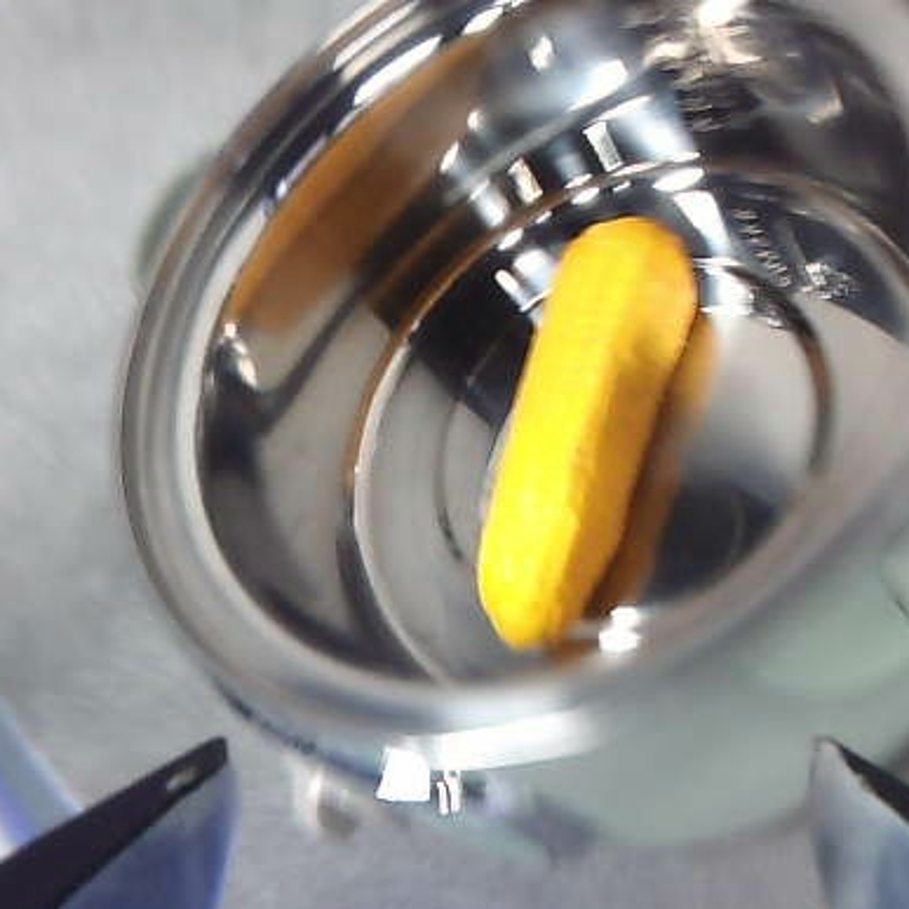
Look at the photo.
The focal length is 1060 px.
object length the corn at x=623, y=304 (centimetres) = 13.2
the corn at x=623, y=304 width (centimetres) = 4.0
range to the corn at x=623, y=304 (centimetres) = 30.1
